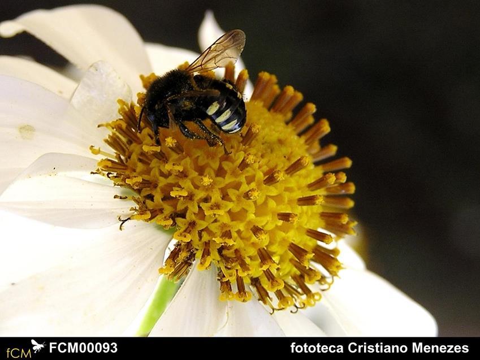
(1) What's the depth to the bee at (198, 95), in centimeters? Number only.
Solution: 5.9
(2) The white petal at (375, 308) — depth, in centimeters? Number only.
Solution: 7.7
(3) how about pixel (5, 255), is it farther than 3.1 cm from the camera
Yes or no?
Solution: yes
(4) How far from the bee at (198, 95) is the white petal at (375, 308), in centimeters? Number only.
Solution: 2.8
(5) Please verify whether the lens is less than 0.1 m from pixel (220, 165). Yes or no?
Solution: yes
